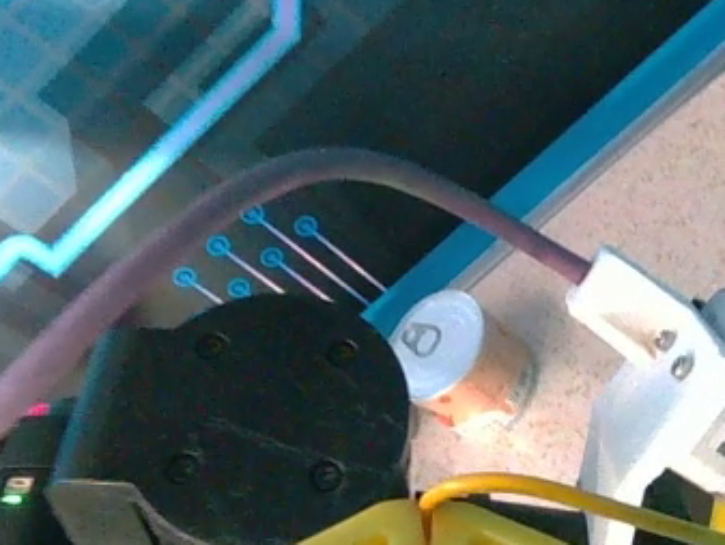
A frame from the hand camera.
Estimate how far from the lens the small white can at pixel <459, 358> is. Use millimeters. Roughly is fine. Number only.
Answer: 496
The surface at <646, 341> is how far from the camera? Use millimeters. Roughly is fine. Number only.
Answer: 215
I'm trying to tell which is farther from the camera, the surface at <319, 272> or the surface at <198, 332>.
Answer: surface at <319, 272>
